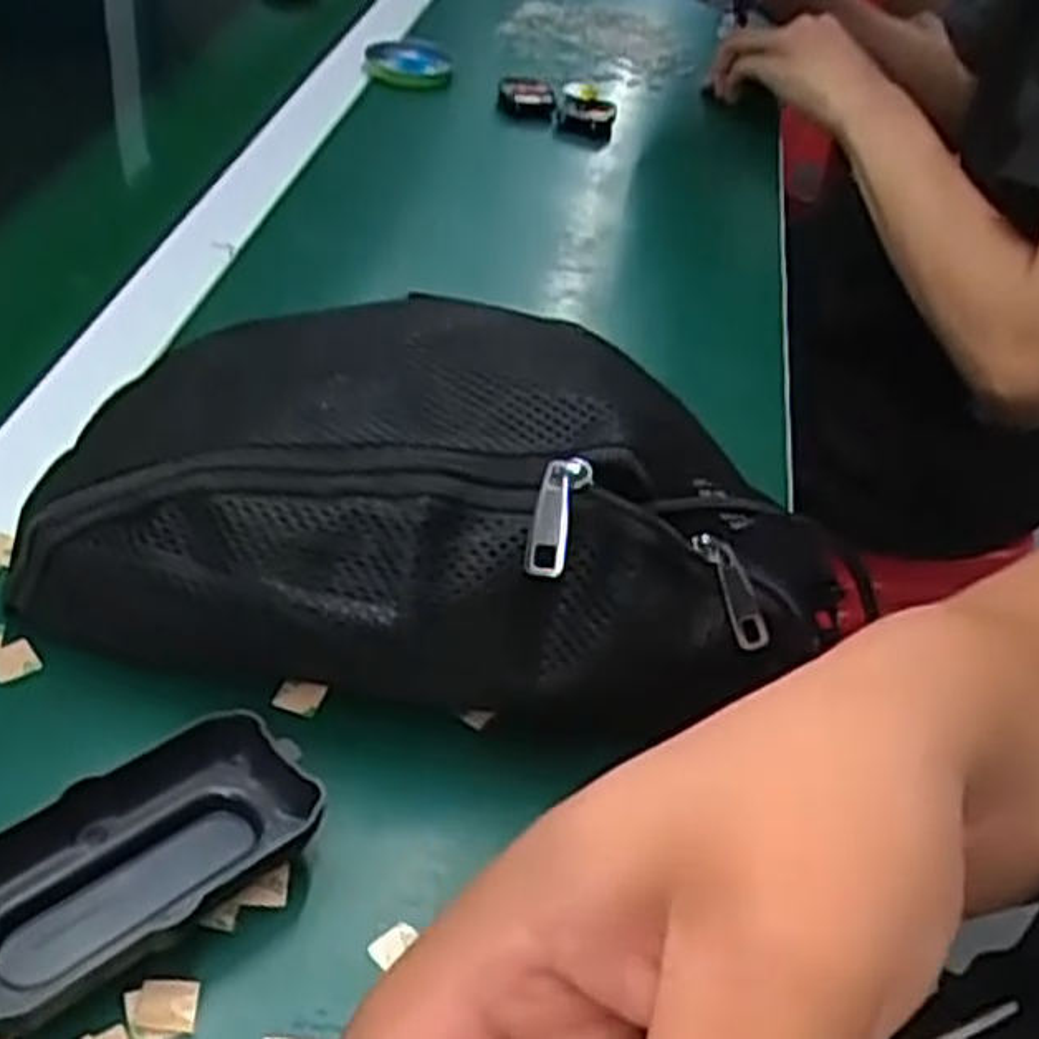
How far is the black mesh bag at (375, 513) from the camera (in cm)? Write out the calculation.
Endpoints: (23, 507), (840, 637)
Physical span ≈ 29.3 cm
Span in the image = sqrt((840 - 23)^2 + (637 - 507)^2) = 827 px
Focal length ≈ 1170 px
Distance from the camera = focal length * physical span / span in the image = 1170 * 29.3 / 827 = 41.5 cm
